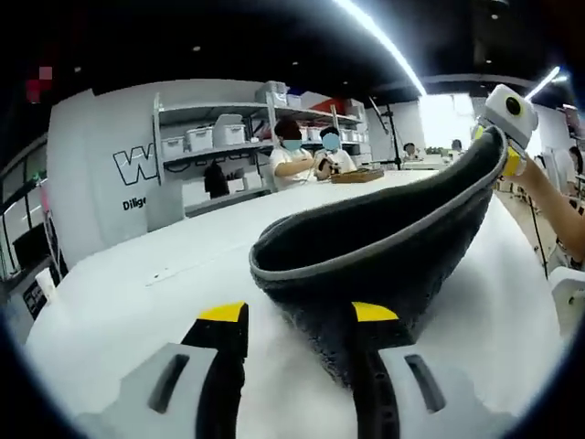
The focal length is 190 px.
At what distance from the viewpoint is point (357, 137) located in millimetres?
4092

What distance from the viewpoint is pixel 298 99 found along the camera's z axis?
279.4cm

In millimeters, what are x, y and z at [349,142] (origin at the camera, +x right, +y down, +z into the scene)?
(1143, -1647, 3831)

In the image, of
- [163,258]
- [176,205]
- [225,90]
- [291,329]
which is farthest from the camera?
[225,90]

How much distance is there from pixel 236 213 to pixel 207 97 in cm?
264.4

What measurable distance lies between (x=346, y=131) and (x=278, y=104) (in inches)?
71.65

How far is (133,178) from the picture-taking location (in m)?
1.779

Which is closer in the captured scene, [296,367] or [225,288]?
[296,367]

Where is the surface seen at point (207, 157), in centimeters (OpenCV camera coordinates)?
(-123.5, -85.4, 241.7)

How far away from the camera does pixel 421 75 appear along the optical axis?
3.061 meters

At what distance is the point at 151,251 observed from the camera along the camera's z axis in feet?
1.554

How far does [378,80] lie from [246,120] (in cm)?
349.1

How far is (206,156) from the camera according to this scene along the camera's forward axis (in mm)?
2379

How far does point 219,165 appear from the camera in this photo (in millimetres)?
2641

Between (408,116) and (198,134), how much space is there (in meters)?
5.485

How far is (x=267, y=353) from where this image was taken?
0.147 meters

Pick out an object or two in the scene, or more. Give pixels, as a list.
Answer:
- shelf [228, 151]
- table [137, 302]

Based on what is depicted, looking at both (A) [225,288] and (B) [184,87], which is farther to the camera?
(B) [184,87]
